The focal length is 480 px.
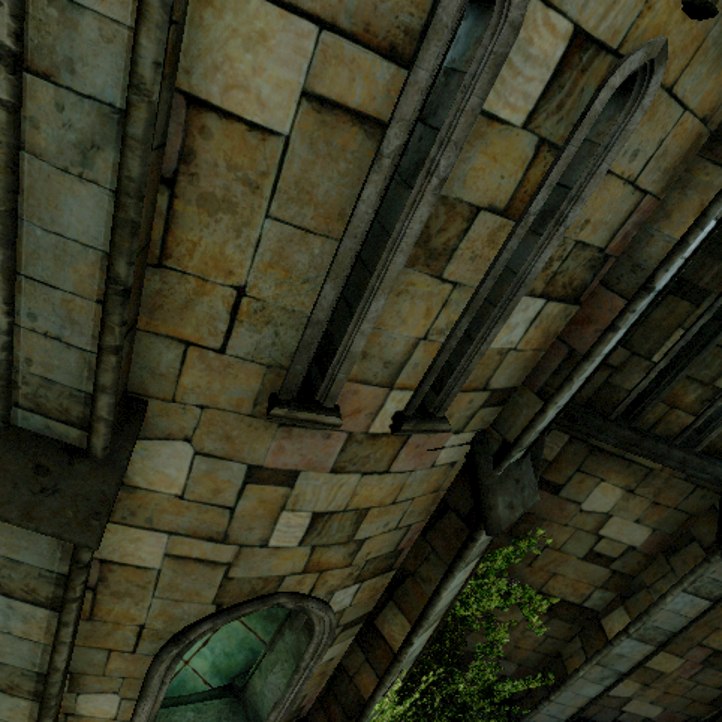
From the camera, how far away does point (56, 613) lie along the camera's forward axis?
3188 mm

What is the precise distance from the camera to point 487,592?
730 cm

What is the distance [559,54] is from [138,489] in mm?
3681

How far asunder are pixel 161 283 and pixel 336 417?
4.61 feet

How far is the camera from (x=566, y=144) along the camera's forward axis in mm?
2756

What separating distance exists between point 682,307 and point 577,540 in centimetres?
357

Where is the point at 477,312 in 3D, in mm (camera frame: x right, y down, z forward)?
(809, -331, 3512)

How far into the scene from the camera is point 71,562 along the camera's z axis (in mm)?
2982

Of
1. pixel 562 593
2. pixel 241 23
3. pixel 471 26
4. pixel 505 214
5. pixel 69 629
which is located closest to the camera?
pixel 241 23

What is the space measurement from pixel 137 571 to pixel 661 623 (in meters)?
7.38

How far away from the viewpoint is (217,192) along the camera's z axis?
2.46 m

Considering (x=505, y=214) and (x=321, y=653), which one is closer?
(x=505, y=214)

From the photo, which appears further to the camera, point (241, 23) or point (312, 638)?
point (312, 638)

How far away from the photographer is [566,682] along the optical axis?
774cm

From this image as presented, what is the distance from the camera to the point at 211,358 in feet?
9.75

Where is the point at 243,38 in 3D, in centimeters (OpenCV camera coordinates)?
(-52, -139, 215)

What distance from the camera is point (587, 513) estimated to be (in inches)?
271

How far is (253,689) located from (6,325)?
6360 millimetres

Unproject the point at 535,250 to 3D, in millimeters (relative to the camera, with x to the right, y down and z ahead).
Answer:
(1095, -687, 3205)

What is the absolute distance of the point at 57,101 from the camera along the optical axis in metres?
1.96

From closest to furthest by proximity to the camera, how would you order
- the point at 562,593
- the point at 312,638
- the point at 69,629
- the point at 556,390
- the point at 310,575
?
1. the point at 69,629
2. the point at 556,390
3. the point at 310,575
4. the point at 312,638
5. the point at 562,593

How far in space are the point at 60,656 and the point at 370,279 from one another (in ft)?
11.8

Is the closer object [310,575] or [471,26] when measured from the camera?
[471,26]
